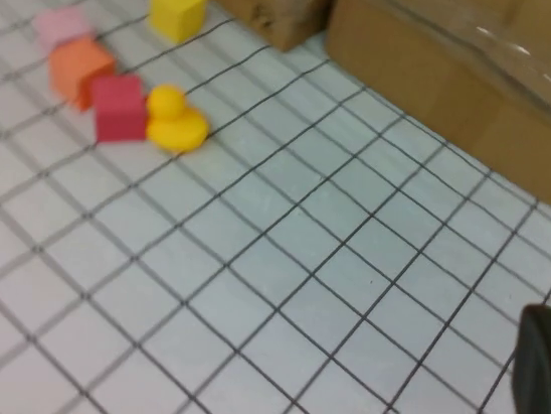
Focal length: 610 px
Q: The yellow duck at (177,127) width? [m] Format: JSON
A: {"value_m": 0.051}
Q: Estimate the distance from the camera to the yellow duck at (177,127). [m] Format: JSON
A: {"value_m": 0.467}
